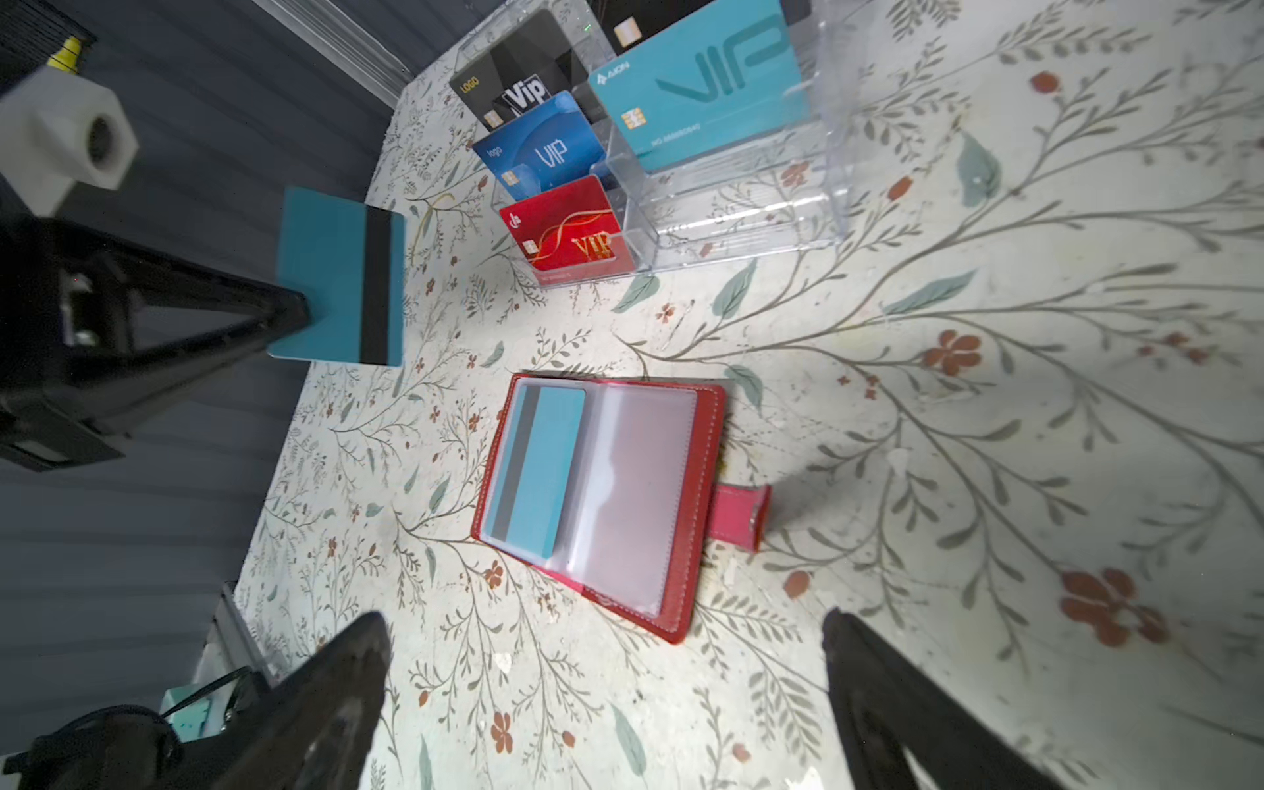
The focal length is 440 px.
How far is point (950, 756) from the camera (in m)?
0.06
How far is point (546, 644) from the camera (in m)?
0.23
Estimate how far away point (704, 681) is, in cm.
17.7
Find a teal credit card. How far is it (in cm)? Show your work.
Location: (328, 274)
Edge pixels: (334, 361), (349, 199)
Size in pixels = √((349 - 334)² + (361 - 199)²) = 163 px
Actual size ≈ 8.4 cm
Distance = focal length · actual size / size in pixels = 440 · 8.4 / 163 = 22.7 cm
